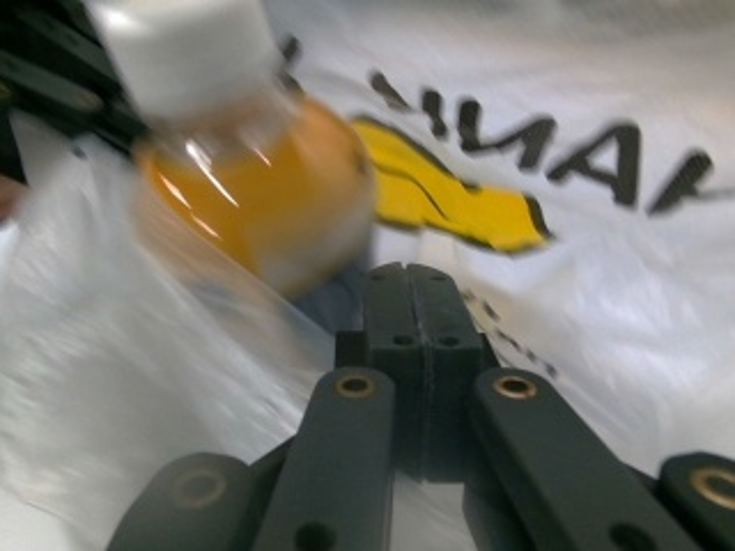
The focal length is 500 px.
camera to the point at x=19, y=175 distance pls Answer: 7.3 inches
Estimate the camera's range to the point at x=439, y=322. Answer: 3.4 inches
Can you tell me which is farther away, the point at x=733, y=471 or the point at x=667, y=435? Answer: The point at x=667, y=435
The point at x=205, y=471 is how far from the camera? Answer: 2.2 inches
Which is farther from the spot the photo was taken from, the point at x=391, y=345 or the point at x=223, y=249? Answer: The point at x=223, y=249
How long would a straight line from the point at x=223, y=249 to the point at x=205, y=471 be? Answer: 2.6 inches
